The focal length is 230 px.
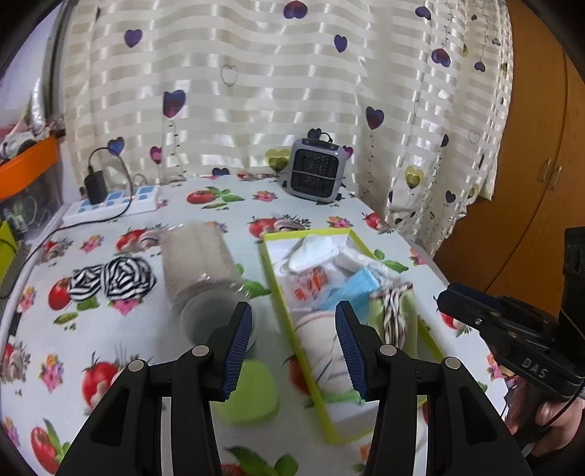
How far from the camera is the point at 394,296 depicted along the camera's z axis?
6.99 inches

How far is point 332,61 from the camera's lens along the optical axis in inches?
15.86

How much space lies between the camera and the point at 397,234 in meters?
0.428

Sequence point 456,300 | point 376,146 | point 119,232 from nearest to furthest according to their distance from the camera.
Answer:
point 456,300
point 119,232
point 376,146

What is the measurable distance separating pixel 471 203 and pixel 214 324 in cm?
99.2

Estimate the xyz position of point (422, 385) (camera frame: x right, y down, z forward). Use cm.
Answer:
(4.7, 5.0, 6.1)

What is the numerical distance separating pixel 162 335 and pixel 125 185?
1.481 feet

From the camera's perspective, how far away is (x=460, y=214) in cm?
75.2

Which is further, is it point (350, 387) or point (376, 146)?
point (376, 146)

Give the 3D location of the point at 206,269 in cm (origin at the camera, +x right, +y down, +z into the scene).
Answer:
(-8.6, 2.1, 21.6)

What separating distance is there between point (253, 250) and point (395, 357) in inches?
11.65

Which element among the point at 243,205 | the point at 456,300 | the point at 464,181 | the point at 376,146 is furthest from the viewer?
the point at 464,181

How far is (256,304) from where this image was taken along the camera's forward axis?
271 millimetres

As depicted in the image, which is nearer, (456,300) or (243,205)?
(456,300)

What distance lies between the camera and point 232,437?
14.7 centimetres

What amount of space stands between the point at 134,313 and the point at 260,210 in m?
0.302

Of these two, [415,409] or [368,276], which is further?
[368,276]

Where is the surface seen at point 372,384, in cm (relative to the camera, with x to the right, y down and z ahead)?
(2.7, 4.6, 6.4)

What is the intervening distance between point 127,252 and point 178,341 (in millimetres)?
193

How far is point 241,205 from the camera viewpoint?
1.477 ft

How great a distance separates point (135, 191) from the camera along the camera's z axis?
1.314 feet

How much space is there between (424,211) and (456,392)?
1001 millimetres

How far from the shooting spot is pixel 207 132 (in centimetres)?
44.4
